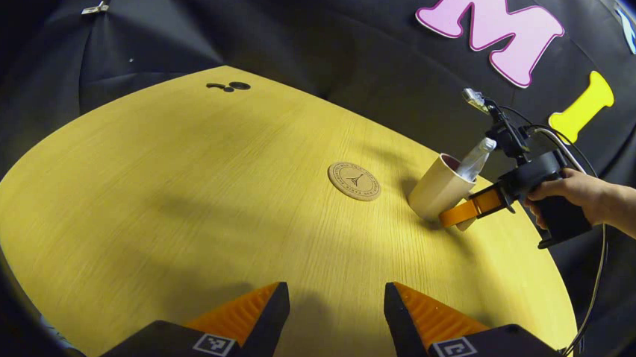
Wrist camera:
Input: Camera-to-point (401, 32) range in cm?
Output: Maybe 42.7 centimeters.
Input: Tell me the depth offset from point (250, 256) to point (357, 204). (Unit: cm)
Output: Looks like 12.4 centimeters.
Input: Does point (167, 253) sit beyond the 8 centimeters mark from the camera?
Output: yes
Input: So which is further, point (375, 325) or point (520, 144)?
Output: I think point (520, 144).
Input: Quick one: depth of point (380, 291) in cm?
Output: It's about 21.8 centimeters away.
